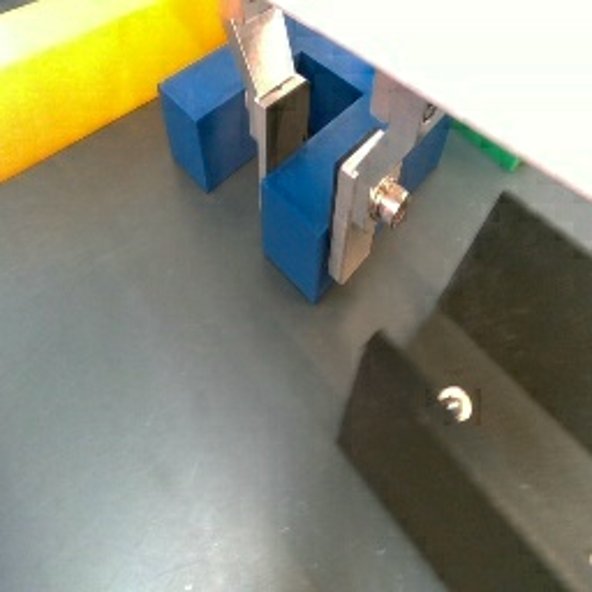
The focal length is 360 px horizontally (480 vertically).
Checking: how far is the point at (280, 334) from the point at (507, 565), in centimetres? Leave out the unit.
8.9
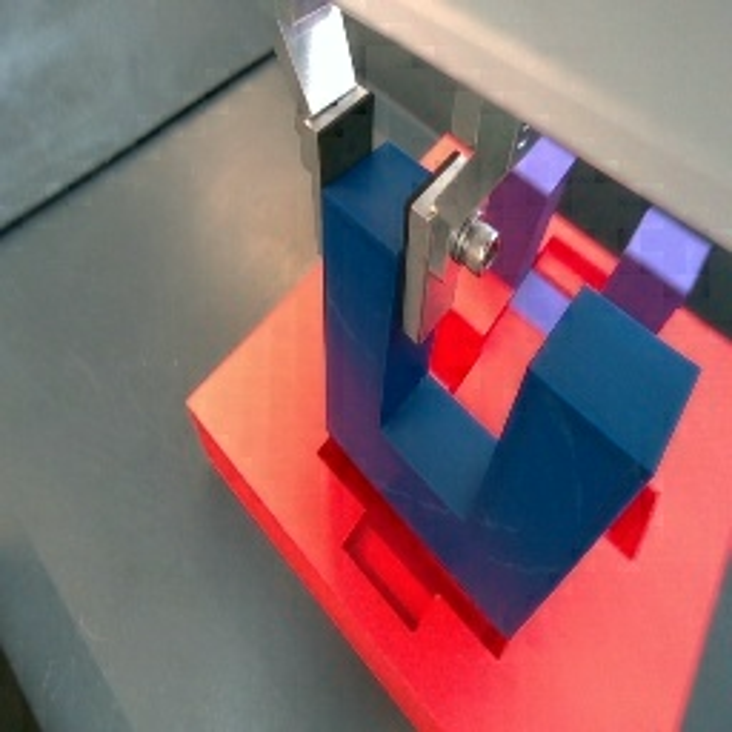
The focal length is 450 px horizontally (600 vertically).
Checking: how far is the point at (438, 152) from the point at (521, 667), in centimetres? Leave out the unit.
24.5
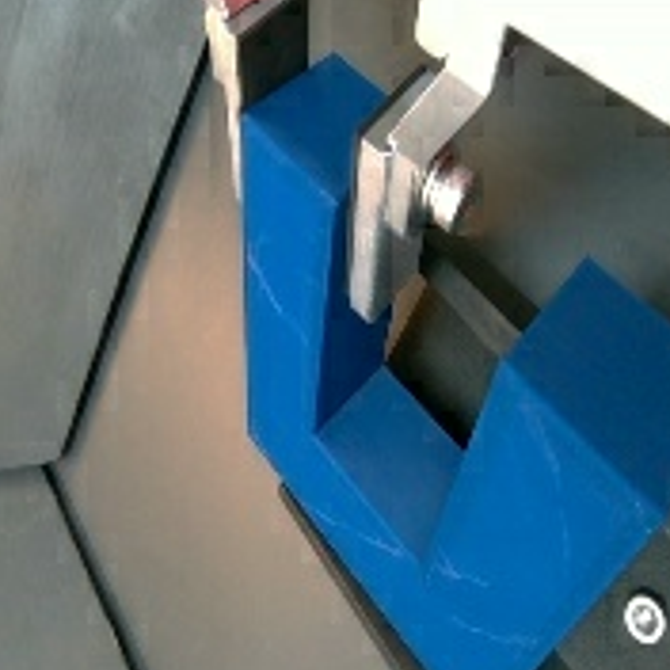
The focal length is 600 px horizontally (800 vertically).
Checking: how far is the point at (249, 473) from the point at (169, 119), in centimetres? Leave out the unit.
13.5
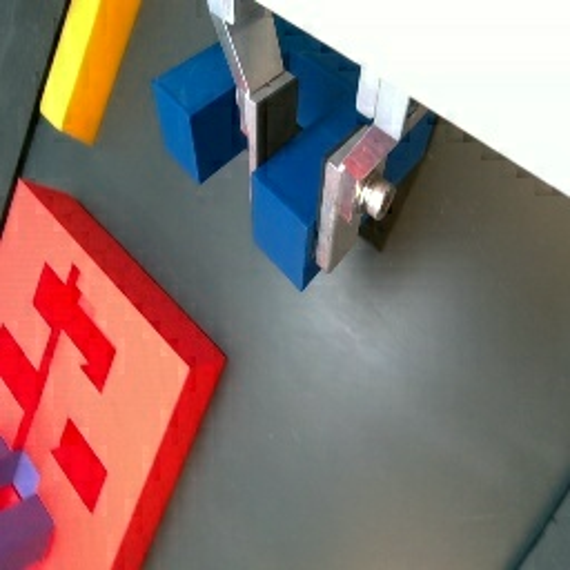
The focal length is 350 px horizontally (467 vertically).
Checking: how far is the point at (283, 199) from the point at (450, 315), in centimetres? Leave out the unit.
14.8
